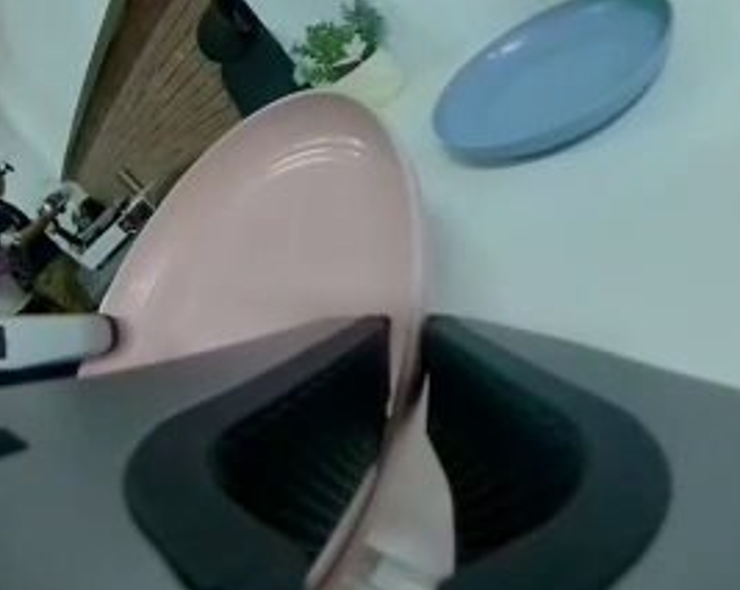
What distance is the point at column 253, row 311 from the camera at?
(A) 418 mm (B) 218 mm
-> B
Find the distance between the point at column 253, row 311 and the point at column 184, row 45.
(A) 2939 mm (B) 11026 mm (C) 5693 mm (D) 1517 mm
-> D
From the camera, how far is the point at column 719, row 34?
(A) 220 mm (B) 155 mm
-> A
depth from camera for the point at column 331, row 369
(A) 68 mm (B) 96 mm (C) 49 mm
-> B
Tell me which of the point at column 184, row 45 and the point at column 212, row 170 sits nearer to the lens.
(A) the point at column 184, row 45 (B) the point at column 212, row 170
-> B
